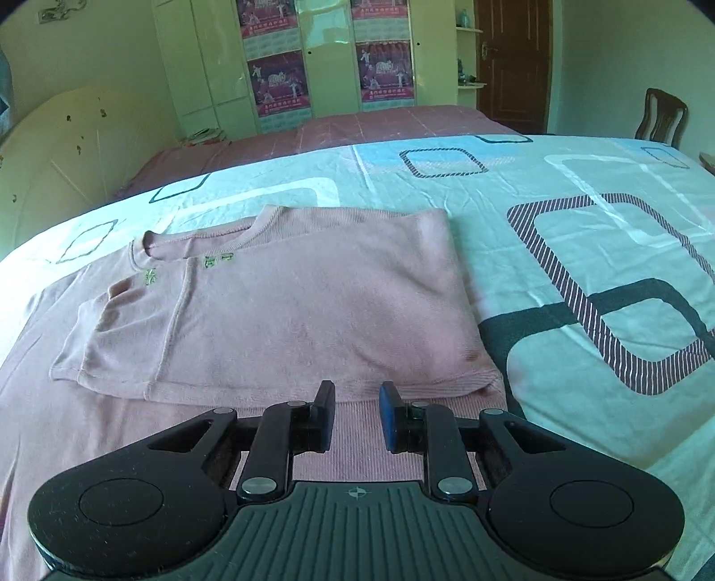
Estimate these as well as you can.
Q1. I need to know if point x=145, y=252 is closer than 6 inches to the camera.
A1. nope

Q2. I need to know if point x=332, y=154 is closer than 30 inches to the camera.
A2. yep

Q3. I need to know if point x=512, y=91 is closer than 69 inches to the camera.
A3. nope

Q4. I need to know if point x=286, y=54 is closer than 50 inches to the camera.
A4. nope

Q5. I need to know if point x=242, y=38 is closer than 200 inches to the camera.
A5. yep

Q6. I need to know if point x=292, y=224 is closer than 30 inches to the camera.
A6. yep

